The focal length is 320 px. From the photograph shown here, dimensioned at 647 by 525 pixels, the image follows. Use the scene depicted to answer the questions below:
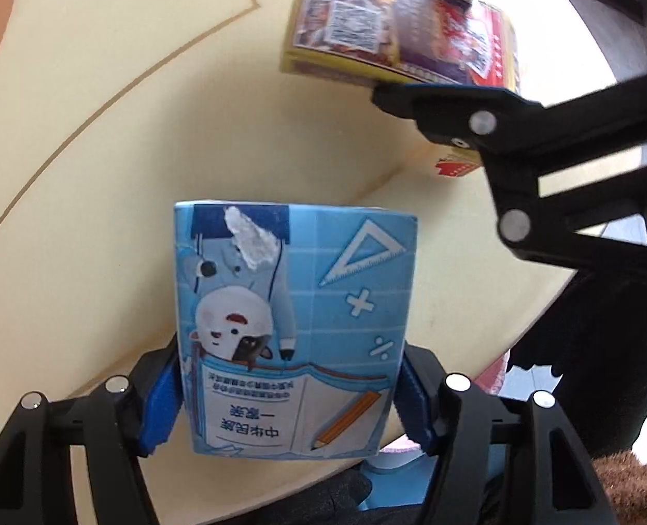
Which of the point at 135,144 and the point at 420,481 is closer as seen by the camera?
the point at 135,144

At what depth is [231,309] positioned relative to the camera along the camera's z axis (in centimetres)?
7.7

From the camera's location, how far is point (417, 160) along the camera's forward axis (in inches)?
5.17

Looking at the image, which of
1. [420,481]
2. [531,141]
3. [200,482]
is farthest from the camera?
[420,481]

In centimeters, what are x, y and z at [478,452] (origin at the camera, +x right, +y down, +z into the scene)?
(3.4, 4.1, 5.4)

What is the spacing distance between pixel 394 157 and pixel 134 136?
113 millimetres

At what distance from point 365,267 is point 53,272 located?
0.141 meters

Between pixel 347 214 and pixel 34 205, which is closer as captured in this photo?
pixel 347 214

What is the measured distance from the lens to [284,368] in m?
0.082

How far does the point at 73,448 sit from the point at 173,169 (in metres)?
0.181

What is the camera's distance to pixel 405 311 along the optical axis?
8.4 cm

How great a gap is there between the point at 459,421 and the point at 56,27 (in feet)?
0.791

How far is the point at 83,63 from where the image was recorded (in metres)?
0.098

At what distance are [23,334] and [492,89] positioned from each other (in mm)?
234

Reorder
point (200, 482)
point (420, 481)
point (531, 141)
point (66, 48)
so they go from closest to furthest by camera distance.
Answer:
point (531, 141)
point (66, 48)
point (200, 482)
point (420, 481)

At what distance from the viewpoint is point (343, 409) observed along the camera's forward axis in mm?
88

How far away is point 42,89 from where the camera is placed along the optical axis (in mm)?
95

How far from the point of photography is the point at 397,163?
130 mm

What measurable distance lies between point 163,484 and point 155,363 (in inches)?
4.89

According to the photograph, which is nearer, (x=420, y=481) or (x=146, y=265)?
(x=146, y=265)

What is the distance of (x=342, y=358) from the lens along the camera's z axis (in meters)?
0.084

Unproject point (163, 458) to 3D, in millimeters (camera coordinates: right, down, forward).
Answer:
(-83, 110, 135)

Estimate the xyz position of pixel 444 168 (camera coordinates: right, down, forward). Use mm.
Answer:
(54, -40, 129)
